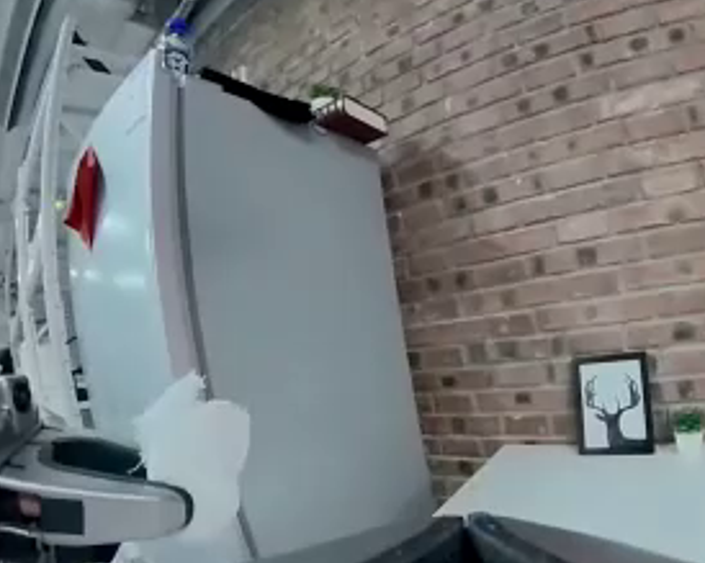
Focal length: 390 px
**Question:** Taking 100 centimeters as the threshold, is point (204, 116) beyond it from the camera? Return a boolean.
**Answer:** False

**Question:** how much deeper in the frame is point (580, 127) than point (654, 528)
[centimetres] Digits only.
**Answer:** 33.3

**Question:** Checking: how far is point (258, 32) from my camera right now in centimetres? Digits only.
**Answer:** 143.2

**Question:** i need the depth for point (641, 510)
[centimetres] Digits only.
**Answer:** 39.7

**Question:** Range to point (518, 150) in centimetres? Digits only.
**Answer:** 77.2

